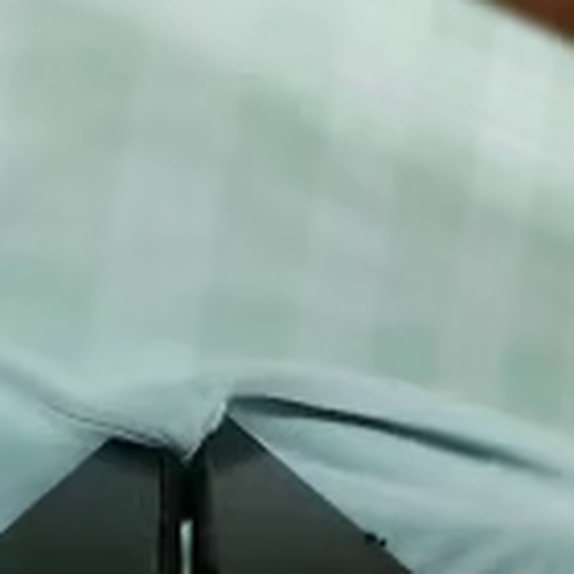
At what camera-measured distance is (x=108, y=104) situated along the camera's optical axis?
0.287 m

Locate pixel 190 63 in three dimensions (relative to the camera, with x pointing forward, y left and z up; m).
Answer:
(0.303, 0.030, 0.069)

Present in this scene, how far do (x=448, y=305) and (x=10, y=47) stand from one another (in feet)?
0.652

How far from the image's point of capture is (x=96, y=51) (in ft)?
0.927

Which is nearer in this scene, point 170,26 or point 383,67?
point 170,26

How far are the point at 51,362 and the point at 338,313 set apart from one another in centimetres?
11.2

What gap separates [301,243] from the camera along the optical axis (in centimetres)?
33.8

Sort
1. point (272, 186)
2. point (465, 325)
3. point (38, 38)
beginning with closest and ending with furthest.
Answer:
point (38, 38) < point (272, 186) < point (465, 325)

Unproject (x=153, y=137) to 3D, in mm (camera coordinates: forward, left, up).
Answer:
(297, 40, 46)

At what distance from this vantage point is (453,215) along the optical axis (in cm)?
38.4

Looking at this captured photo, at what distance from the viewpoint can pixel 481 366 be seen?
0.403 metres

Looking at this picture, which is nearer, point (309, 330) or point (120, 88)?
point (120, 88)

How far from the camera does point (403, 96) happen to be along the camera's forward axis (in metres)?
0.363

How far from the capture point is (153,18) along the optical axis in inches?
11.56

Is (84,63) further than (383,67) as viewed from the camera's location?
No

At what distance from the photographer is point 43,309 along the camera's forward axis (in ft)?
0.915

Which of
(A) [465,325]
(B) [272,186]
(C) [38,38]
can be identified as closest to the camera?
(C) [38,38]

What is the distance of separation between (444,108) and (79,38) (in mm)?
154

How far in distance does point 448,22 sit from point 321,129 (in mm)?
75

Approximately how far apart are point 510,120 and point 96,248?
191mm

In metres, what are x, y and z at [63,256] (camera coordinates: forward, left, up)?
(0.282, 0.065, 0.009)

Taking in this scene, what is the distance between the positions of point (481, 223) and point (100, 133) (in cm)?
17.1

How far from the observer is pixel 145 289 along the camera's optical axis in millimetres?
300
